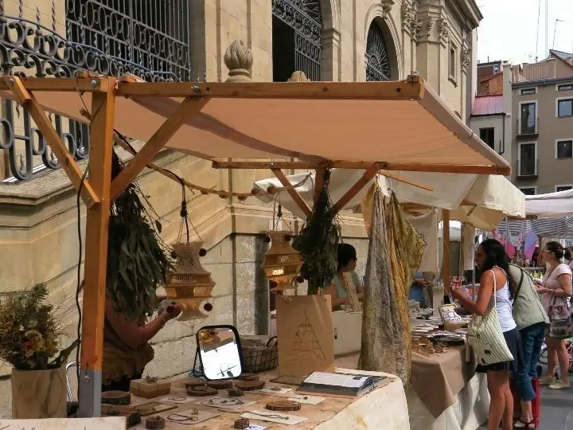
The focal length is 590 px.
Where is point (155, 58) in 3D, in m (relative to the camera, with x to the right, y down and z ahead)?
(-1.62, -1.95, 7.49)

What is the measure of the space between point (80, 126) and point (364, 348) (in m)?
3.41

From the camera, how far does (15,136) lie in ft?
15.5

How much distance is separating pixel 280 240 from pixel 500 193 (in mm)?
2549

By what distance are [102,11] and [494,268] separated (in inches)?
207

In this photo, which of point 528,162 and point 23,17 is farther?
point 528,162

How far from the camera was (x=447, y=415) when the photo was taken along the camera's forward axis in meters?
4.92

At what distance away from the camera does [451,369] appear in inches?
190

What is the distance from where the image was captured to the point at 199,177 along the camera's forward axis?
683cm

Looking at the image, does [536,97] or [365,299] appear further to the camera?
[536,97]

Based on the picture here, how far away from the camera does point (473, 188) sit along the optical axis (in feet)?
17.3

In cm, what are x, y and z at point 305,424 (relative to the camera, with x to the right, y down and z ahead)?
(9, 98, 278)

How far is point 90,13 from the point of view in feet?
24.5

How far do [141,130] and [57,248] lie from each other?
167 cm

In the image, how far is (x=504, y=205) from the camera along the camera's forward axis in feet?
18.2

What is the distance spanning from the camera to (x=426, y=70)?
17998mm

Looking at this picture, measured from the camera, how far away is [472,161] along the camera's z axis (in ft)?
12.9

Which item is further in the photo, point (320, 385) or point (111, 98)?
point (320, 385)

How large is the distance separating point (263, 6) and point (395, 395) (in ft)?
23.0

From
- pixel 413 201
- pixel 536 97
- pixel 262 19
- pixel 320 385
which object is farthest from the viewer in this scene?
pixel 536 97

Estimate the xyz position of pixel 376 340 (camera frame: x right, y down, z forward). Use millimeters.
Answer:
(657, 911, 4272)

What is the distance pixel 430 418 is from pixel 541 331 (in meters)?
1.62

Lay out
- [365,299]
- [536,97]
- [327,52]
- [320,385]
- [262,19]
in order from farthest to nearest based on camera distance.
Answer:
[536,97], [327,52], [262,19], [365,299], [320,385]
